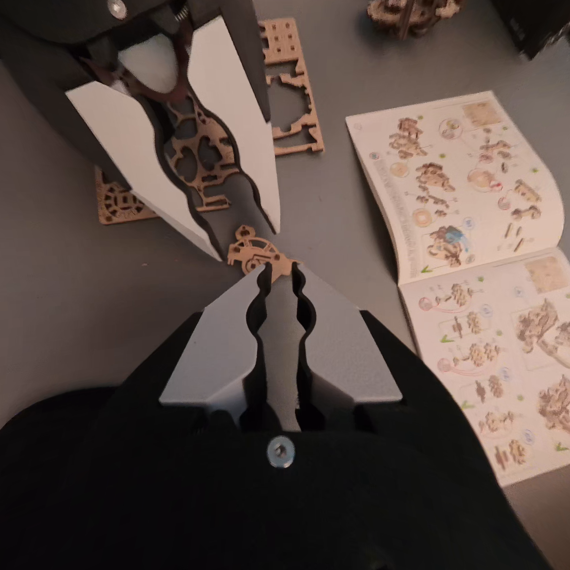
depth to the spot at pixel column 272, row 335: 178 mm
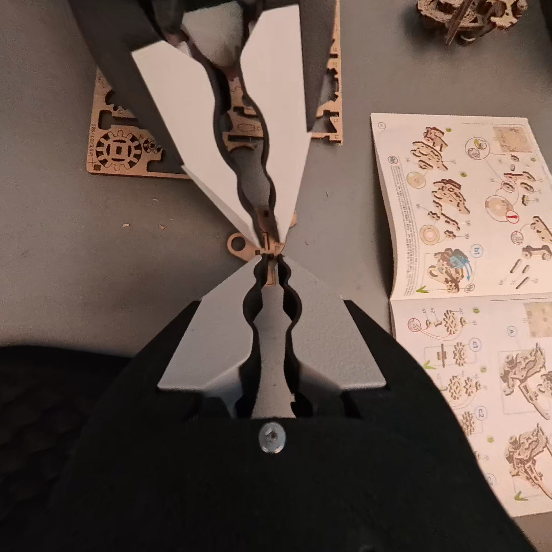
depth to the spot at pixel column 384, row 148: 181 mm
